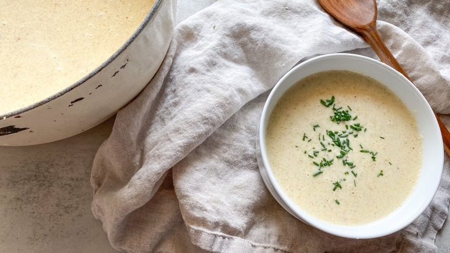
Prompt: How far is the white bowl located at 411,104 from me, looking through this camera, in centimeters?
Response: 60.8cm.

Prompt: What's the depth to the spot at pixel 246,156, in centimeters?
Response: 62.0cm.

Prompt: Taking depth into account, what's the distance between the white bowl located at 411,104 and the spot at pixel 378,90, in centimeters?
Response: 2.9cm.

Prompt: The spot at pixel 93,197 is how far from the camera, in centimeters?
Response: 62.6cm.

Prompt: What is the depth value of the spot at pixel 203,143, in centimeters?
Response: 61.5cm.

